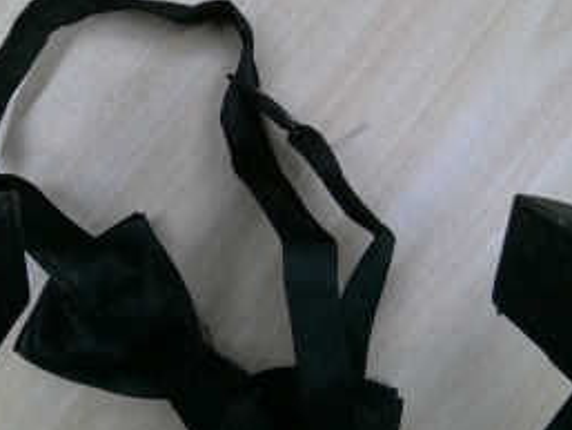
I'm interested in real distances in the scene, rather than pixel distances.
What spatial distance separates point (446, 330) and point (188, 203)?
0.265 feet

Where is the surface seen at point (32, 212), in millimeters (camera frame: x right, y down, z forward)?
(-54, 0, 96)

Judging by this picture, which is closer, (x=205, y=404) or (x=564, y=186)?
(x=205, y=404)

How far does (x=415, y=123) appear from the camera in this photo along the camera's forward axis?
0.142 m

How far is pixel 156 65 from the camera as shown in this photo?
0.137 metres

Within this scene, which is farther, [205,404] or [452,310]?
[452,310]

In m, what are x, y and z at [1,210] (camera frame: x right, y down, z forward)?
(-0.050, -0.001, 0.080)

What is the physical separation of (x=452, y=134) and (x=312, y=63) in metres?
0.045

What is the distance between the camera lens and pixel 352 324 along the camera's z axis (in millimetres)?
132

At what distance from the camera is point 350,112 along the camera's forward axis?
0.462ft

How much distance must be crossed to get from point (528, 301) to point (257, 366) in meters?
0.073

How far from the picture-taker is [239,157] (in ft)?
0.443

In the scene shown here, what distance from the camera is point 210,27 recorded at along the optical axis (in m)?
0.138

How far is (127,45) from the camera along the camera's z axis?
0.136m

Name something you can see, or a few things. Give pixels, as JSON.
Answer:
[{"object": "black bow tie", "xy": [201, 375]}]

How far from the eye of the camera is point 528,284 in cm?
9.3

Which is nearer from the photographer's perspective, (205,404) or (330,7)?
(205,404)

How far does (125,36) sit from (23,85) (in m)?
0.033
